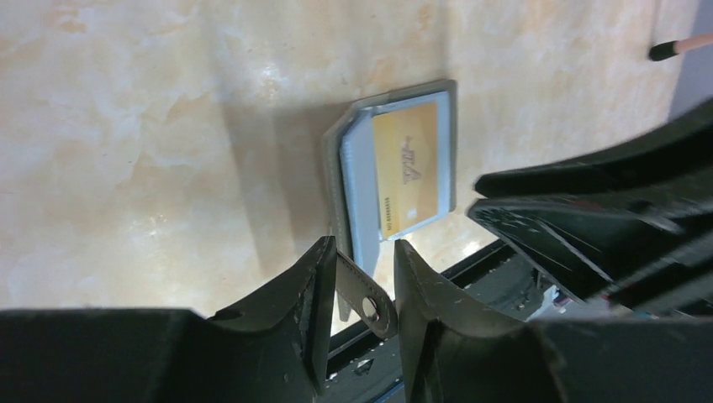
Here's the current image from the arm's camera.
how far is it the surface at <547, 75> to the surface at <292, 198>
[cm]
The direct distance between the surface at <547, 75> and the surface at <292, 198> works out to 26.6 cm.
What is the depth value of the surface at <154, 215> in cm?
The z-distance from the camera to the surface at <154, 215> is 17.2 cm.
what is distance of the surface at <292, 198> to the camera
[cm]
The depth at the surface at <292, 198> is 21.4 cm.
